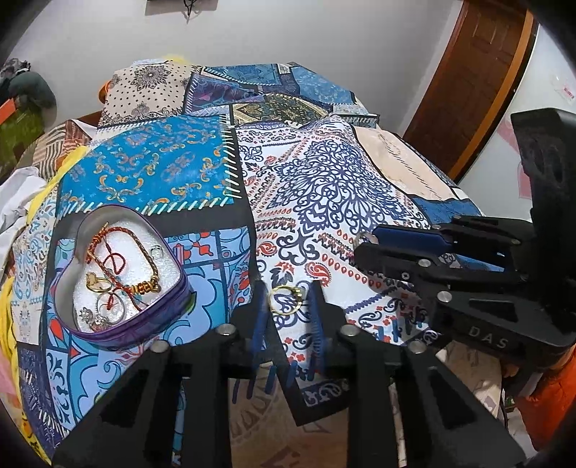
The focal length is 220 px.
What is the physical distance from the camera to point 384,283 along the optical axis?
0.442 ft

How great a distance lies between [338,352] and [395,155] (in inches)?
13.90

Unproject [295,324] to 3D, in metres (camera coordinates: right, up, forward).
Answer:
(0.004, -0.047, 0.110)

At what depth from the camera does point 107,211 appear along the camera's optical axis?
0.131m

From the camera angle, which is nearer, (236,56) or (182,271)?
(182,271)

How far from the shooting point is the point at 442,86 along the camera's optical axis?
1290 millimetres

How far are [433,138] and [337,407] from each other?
217.3 centimetres

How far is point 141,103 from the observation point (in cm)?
36.0

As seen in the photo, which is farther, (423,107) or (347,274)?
(423,107)

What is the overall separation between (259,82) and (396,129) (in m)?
1.938

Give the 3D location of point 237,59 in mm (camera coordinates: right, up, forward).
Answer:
(-313, 1079, 1033)

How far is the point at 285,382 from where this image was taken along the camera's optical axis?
8.5 cm

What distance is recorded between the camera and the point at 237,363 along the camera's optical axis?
68 millimetres

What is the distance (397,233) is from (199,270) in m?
0.146

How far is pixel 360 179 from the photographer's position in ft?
0.646

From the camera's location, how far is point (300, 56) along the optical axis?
1132 millimetres

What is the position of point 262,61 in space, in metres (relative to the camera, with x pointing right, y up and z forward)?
(-0.166, 1.098, 1.094)

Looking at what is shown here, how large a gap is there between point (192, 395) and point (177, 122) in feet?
1.230

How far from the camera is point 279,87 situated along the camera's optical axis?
57.8cm

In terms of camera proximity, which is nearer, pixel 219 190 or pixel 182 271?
pixel 182 271

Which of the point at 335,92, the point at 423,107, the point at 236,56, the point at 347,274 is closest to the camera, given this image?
the point at 347,274

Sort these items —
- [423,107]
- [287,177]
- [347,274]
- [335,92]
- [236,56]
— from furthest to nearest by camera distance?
[423,107]
[236,56]
[335,92]
[287,177]
[347,274]

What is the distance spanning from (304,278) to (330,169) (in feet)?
0.349
